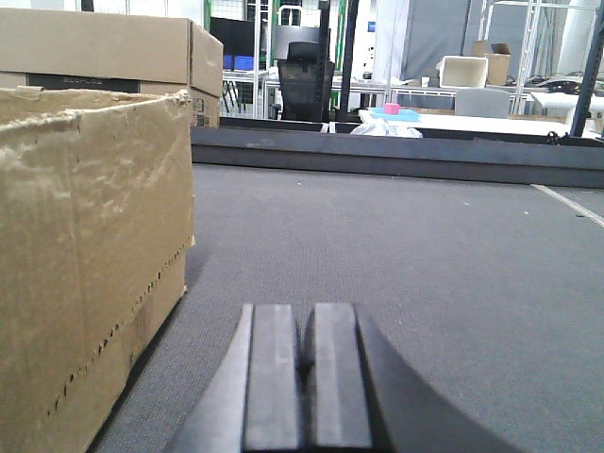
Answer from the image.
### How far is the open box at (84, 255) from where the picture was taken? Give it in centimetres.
approx. 24.7 centimetres

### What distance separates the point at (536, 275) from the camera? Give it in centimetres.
approx. 56.1 centimetres

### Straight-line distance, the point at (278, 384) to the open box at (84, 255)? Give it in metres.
approx. 0.196 metres

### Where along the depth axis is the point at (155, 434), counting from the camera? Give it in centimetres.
approx. 29.5 centimetres

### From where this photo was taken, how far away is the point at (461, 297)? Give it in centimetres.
approx. 49.7 centimetres

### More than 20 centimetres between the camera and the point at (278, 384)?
no

